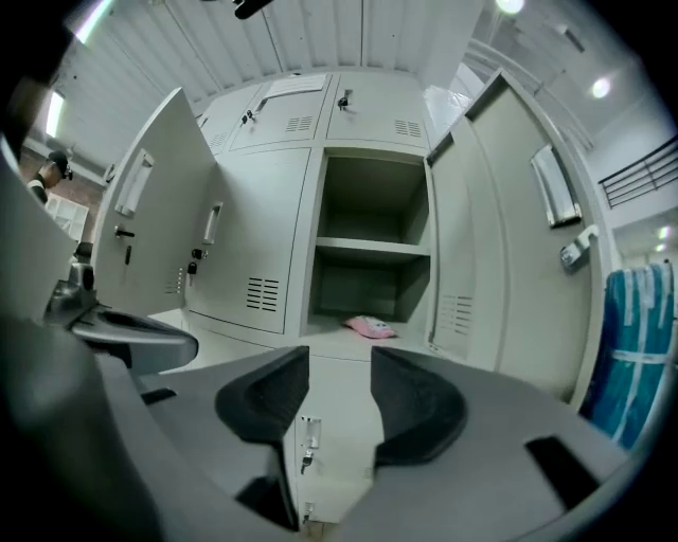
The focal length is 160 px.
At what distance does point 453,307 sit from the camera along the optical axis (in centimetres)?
22.6

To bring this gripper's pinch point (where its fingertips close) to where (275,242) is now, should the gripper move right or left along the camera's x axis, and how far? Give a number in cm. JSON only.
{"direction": "left", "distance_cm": 11.8}

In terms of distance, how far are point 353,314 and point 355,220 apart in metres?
0.413

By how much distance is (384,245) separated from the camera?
343 millimetres

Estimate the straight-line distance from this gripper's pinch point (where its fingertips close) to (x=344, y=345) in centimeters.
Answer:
18.9

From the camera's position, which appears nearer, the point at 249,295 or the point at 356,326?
the point at 249,295

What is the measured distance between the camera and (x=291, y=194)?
0.311m

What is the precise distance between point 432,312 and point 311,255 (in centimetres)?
25.6

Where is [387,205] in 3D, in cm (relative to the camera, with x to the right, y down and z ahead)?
(19.0, -25.0, 59.6)

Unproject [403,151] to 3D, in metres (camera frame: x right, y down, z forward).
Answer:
(0.148, -0.272, 0.309)

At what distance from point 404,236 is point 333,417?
2.036 feet

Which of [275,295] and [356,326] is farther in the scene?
[356,326]

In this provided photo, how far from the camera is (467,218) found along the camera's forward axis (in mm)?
208

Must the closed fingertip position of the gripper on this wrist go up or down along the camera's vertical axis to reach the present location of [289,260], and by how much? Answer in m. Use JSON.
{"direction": "up", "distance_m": 0.068}

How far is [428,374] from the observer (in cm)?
6.2

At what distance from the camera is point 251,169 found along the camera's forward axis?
32.6cm

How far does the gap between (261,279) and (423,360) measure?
11.76 inches

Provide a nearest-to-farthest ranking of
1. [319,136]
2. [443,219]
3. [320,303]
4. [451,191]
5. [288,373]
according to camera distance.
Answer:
[288,373] < [451,191] < [443,219] < [319,136] < [320,303]

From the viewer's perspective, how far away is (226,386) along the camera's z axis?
4.2cm

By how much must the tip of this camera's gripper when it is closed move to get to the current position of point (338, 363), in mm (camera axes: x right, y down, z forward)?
(5, 121, 161)

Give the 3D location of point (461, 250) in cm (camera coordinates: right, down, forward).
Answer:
(19.8, -3.0, 22.3)

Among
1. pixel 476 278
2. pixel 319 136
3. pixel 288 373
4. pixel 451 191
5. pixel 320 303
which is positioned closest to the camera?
pixel 288 373

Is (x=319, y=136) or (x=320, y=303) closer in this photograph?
(x=319, y=136)

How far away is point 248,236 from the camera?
306mm

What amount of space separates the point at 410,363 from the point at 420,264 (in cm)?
41.7

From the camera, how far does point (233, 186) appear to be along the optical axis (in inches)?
12.77

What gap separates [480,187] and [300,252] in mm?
318
